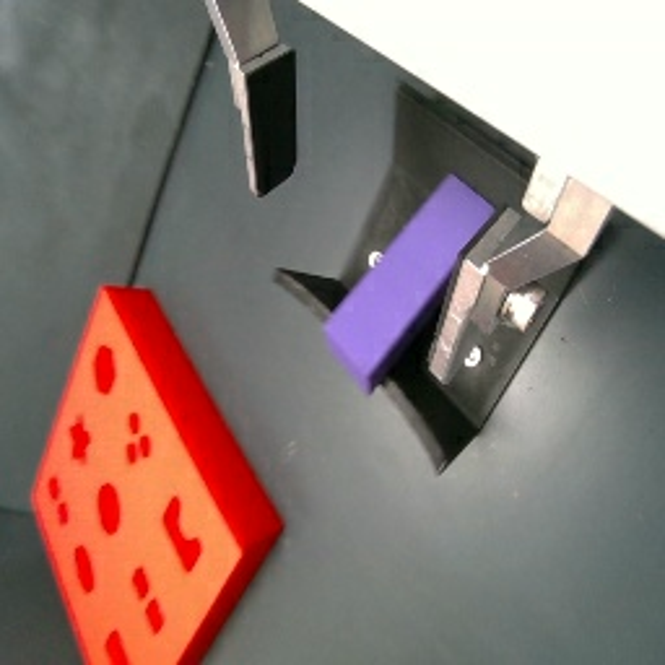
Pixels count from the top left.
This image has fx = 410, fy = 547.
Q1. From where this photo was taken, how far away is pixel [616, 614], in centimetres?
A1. 20.9 centimetres

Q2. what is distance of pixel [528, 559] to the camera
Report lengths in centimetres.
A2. 23.0 centimetres

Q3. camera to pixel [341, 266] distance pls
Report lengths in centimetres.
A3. 29.5 centimetres

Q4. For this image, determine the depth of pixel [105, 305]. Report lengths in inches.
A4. 14.5 inches

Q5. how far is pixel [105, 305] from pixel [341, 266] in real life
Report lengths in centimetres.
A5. 22.6 centimetres

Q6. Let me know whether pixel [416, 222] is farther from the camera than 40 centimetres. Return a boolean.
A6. false

